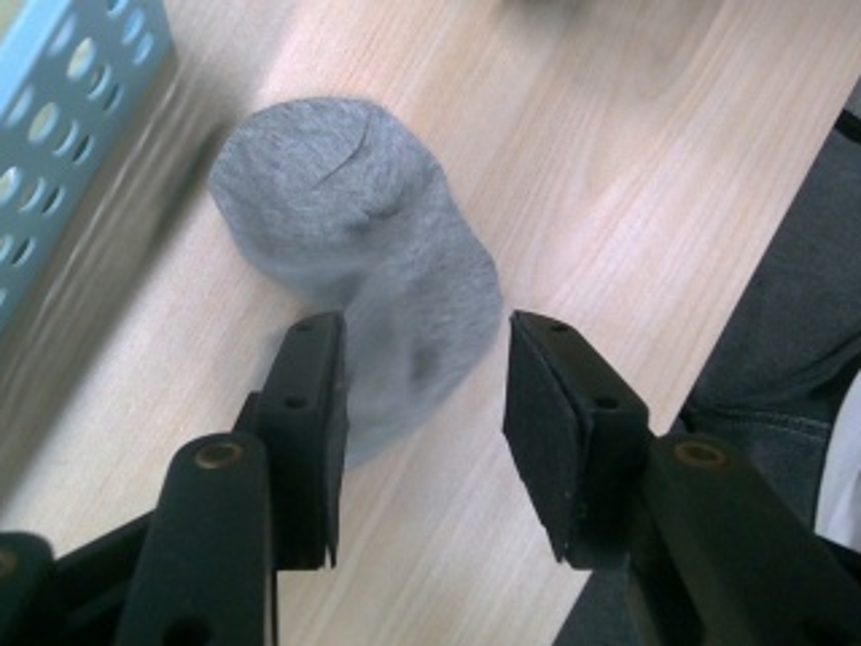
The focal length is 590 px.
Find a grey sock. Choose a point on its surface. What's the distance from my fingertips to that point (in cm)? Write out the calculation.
Where the fingertips would meet: at (421, 362), depth ~ 11.4 cm
Grey sock: at (348, 227), depth ~ 17.6 cm
Forward = object depth - fingertip depth = 17.6 - 11.4 = 6.2 cm
Right of the fingertips ~ -1.7 cm
Down from the fingertips ~ -3.6 cm
Total distance = sqrt(forward**2 + right**2 + down**2) = sqrt(6.2**2 + (-1.7)**2 + (-3.6)**2) = 7.4 cm
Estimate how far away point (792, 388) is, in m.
0.329
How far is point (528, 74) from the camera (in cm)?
19.1
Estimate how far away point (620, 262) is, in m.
0.203
